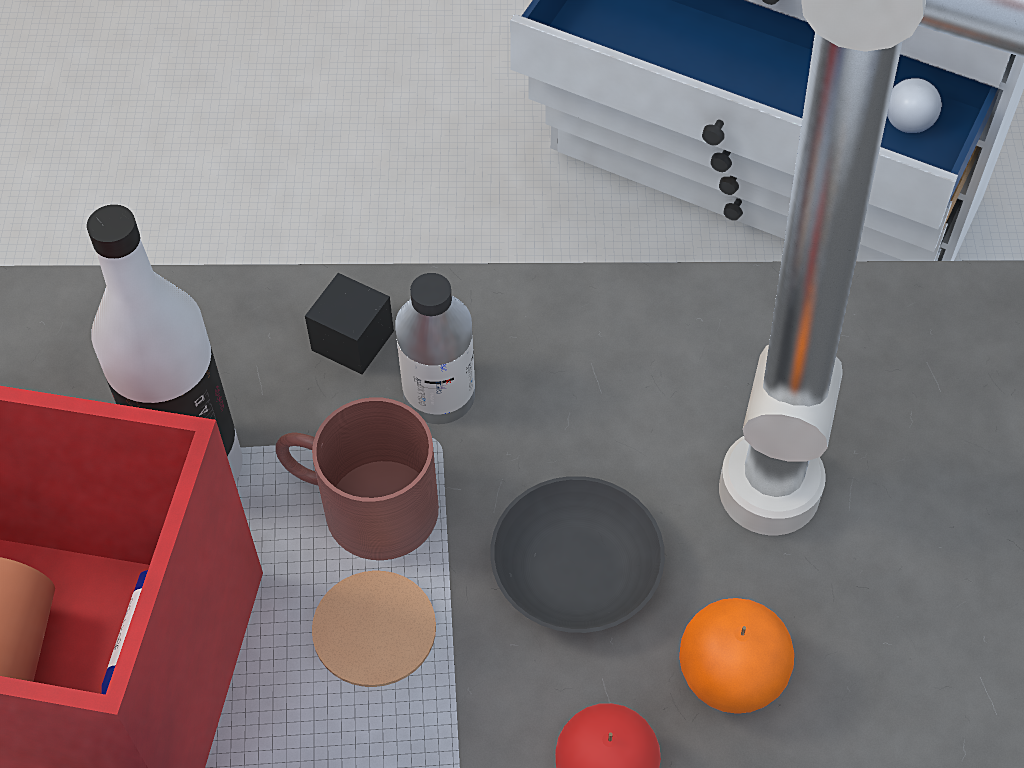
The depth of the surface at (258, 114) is 245.8 cm.
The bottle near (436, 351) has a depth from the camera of 119.2 cm.
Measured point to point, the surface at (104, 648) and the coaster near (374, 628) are 19.7 cm apart.
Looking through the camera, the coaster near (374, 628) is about 117.6 cm away.
